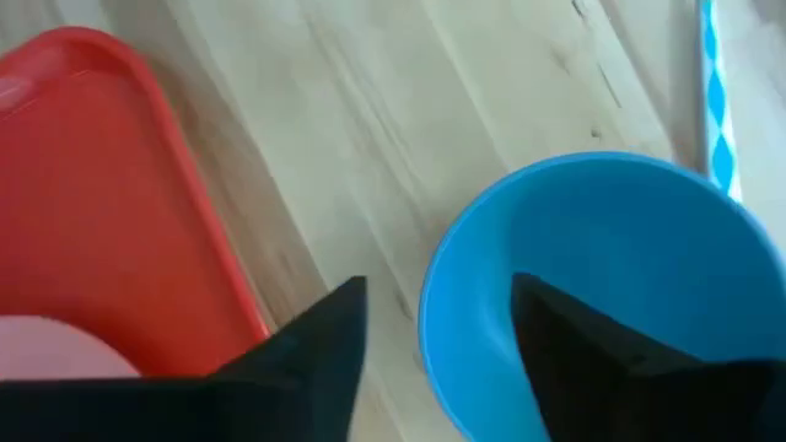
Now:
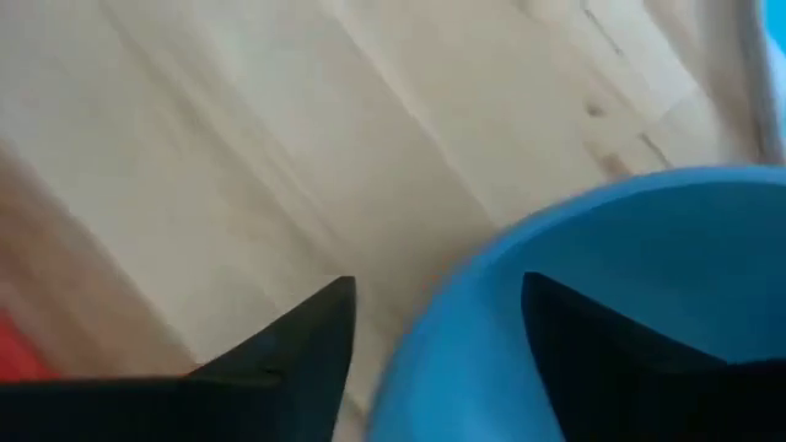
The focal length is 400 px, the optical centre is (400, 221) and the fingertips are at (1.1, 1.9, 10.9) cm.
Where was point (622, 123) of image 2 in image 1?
[612, 145]
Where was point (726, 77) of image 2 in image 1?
[683, 129]
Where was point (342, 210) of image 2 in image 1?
[425, 169]
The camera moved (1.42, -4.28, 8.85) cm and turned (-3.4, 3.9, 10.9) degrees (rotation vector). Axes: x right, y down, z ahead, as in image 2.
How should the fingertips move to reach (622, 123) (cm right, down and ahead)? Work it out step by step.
Same point in image 1: (612, 145)
Lens distortion: small
With the camera's turn undone = (612, 145) rotated by (3.4, -3.9, -10.9) degrees = (562, 87)
Shift in x = 562 − 622 = -60 px
Pixels from centre = 562 − 400 = 162 px
Depth = (focal length × move right − pixels from centre × move ahead) / shift = (400 × 1.42 − 162 × 8.85) / (-60) = (568 − 1433.7) / (-60) = -865.7 / (-60) = 14.4 cm
Right of the camera = (x − centre x) × depth / focal length = (622 − 400) × 14.4 / 400 = 8.0 cm
Down from the camera = (y − centre y) × depth / focal length = (123 − 221) × 14.4 / 400 = -3.5 cm
Offset = (right, down, depth) − fingertips = (8.0, -3.5, 14.4) − (1.1, 1.9, 10.9) = (6.9, -5.4, 3.5) cm
Is that point where the fingertips would close? no
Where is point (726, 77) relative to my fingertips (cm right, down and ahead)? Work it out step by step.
Same point in image 1: (683, 129)
Lens distortion: small
With the camera's turn undone = (683, 129) rotated by (3.4, -3.9, -10.9) degrees = (625, 60)
Shift in x = 625 − 726 = -101 px
Pixels from centre = 625 − 400 = 225 px
Depth = (focal length × move right − pixels from centre × move ahead) / shift = (400 × 1.42 − 225 × 8.85) / (-101) = (568 − 1991.25) / (-101) = -1423.25 / (-101) = 14.1 cm
Right of the camera ≈ 11.7 cm
Down from the camera ≈ -5.1 cm
Offset = (right, down, depth) − fingertips = (11.7, -5.1, 14.1) − (1.1, 1.9, 10.9) = (10.6, -7.0, 3.2) cm
Is that point where the fingertips would close? no
